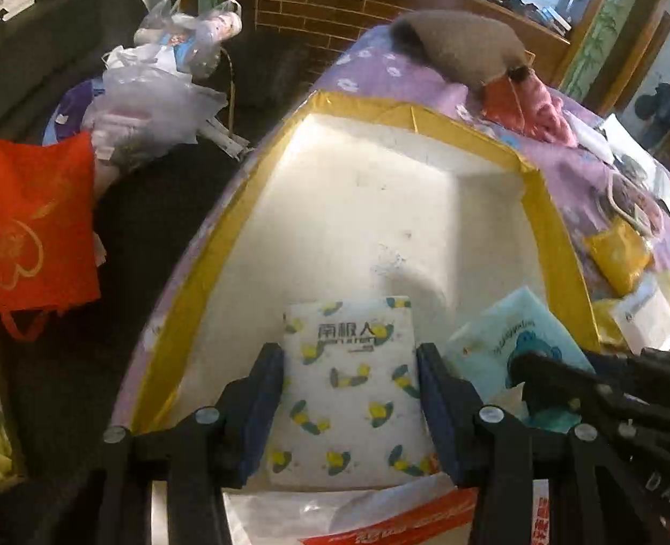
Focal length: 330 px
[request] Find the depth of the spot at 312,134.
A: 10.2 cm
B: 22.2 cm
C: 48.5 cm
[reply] B
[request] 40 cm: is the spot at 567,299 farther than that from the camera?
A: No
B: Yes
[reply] A
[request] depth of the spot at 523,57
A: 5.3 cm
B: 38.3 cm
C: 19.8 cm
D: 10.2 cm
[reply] B
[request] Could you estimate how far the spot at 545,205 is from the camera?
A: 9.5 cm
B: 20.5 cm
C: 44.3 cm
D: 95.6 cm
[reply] B
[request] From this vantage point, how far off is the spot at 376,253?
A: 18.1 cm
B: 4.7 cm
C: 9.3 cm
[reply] A
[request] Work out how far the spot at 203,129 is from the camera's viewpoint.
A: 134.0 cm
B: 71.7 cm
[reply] B
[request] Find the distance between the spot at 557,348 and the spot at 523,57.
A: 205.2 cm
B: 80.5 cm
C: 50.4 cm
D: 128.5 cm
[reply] C
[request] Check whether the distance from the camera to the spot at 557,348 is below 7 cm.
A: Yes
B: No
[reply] B
